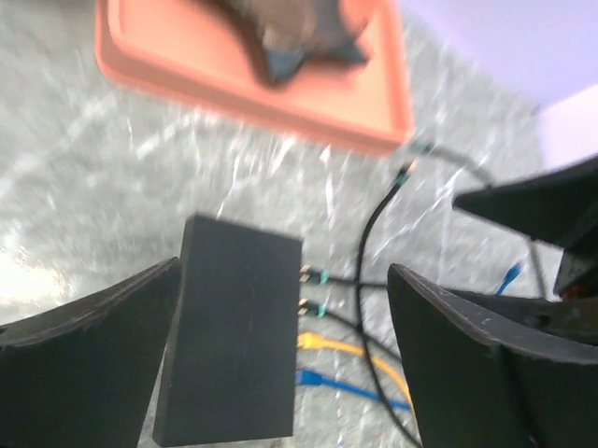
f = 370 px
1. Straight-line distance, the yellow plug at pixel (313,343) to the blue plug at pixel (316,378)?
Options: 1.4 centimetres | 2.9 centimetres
2.9 centimetres
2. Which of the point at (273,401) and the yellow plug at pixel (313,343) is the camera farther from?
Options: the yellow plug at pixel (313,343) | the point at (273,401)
the yellow plug at pixel (313,343)
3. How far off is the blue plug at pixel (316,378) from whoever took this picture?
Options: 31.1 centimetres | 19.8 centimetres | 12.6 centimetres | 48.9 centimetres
31.1 centimetres
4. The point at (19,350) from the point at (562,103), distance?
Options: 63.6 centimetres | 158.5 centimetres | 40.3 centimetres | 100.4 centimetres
100.4 centimetres
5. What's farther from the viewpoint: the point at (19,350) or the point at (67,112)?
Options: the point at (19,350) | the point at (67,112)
the point at (67,112)
